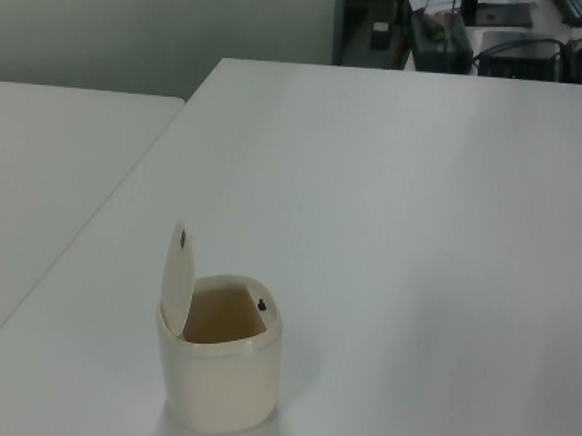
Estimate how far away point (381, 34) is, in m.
1.06
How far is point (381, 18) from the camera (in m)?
1.03
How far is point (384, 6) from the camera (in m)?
1.00
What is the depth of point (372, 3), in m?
1.00
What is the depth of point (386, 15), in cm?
102.4
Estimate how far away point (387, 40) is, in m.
1.07
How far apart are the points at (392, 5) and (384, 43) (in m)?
0.07
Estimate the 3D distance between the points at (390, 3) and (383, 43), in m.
0.07
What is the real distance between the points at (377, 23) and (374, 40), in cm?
2.2
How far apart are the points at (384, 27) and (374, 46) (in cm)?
3.0
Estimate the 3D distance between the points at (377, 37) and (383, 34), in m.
0.008
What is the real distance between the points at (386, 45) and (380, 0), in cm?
8.7
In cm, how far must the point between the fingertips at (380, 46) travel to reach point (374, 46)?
1.0
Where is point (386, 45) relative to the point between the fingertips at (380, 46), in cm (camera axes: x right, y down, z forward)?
0.5, 0.1, -1.0
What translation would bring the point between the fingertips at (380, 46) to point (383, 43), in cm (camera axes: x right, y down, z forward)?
-0.1, 0.2, -1.8
